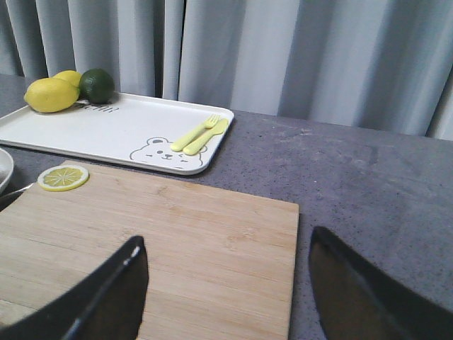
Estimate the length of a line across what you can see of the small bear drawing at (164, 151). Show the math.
Physical size ≈ 10.3 cm
Edges: (141, 147), (201, 159)
Size in pixels = √((201 − 141)² + (159 − 147)²) = 61 px
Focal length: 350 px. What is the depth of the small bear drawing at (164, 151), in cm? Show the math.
Distance from the camera = focal length × physical size / size in pixels = 350 × 10.3 / 61 = 59.1 cm
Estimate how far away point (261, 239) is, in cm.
37.4
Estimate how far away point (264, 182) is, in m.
0.508
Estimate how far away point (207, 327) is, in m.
0.281
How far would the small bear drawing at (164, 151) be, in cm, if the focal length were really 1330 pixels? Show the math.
Distance from the camera = focal length × physical size / size in pixels = 1330 × 10.3 / 61 = 224.6 cm
